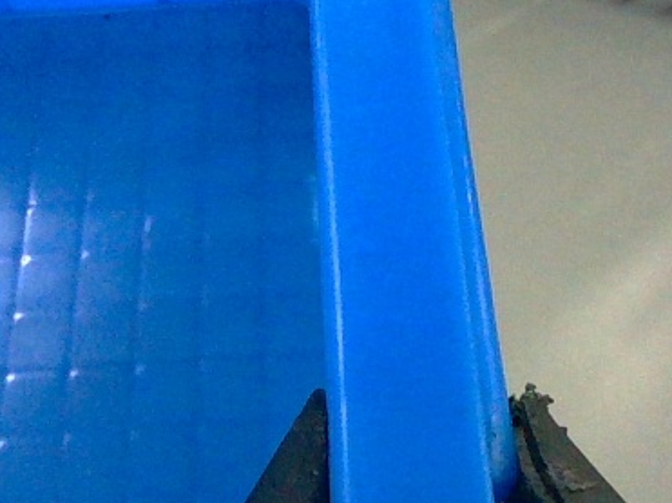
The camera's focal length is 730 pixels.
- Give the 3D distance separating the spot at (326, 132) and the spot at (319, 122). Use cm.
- 0.2 cm.
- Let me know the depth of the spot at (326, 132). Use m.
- 0.083 m.
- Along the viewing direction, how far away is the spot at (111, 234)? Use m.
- 0.254 m.
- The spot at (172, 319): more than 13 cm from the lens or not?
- Yes.
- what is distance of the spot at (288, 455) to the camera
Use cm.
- 7.4 cm.
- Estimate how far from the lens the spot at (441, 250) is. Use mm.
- 78 mm.
